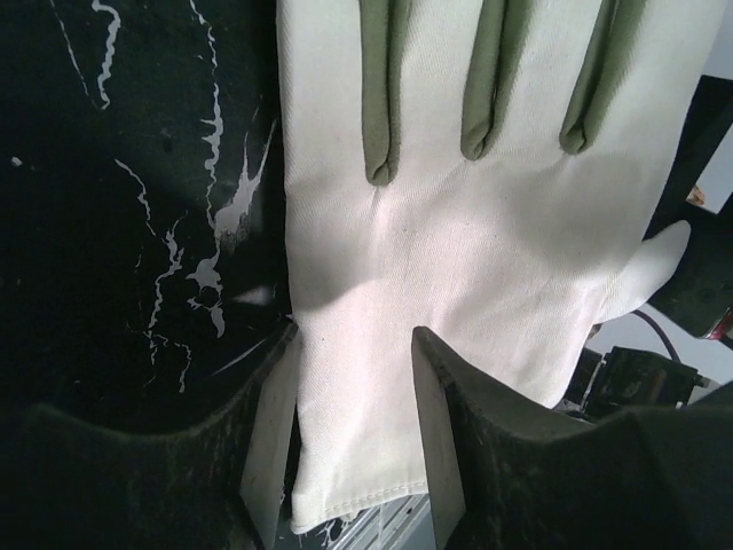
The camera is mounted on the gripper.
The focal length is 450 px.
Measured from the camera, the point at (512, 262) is 18.4 centimeters away.
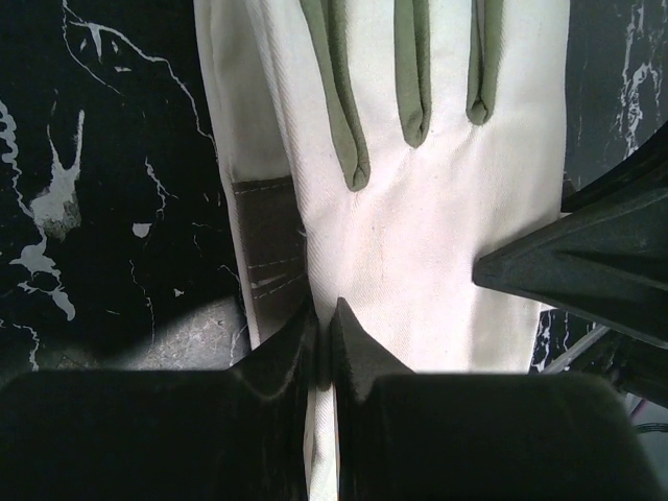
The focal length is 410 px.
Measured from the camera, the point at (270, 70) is 10.2 centimeters away.
